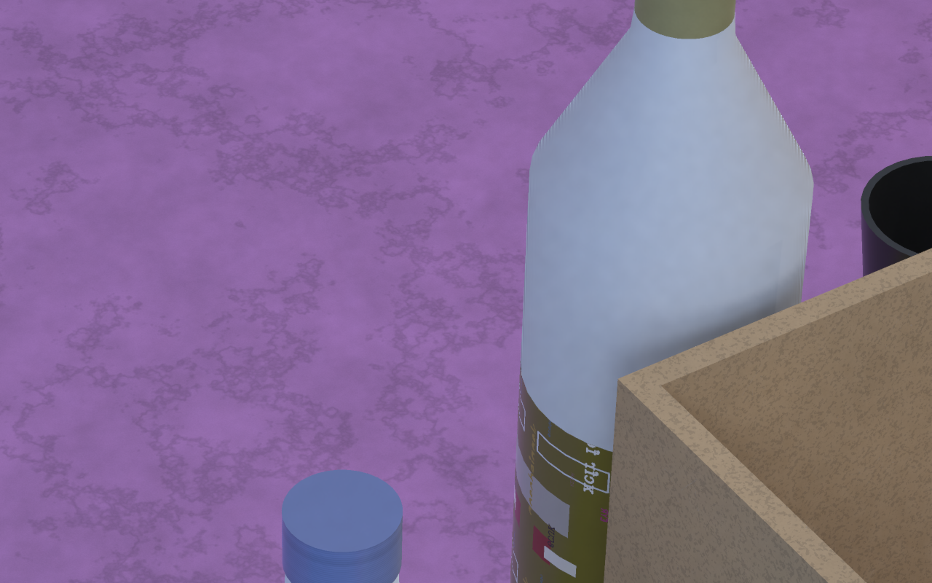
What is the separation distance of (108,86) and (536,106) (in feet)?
1.054

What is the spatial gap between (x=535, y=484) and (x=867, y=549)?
110 mm

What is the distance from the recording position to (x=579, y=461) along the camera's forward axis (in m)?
1.134

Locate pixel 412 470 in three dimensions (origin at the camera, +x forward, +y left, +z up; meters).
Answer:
(2.361, 0.035, -0.118)

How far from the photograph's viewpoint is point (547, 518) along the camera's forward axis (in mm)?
1160

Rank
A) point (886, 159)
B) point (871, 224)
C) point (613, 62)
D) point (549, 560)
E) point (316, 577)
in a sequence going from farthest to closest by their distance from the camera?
point (886, 159)
point (871, 224)
point (549, 560)
point (613, 62)
point (316, 577)

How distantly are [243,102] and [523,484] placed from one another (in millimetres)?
1528

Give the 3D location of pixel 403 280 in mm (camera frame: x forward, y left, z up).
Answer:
(2515, 44, 8)

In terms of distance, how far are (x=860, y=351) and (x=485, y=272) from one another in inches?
56.35

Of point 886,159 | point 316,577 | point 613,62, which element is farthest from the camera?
point 886,159

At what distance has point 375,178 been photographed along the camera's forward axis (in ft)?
8.544

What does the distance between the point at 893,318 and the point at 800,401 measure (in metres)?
0.039

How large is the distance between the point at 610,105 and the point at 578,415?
107 millimetres

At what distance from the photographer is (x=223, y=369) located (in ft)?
7.988

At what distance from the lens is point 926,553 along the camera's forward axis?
46.47 inches

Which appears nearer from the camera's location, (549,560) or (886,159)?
(549,560)

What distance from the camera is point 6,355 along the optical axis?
2441 mm

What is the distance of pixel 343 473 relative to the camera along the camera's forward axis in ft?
2.940

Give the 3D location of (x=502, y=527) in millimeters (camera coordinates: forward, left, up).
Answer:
(2321, -23, -153)

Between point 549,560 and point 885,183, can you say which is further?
point 885,183

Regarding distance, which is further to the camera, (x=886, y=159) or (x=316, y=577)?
(x=886, y=159)

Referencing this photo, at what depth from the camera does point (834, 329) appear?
108.3 centimetres

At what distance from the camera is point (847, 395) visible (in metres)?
1.105
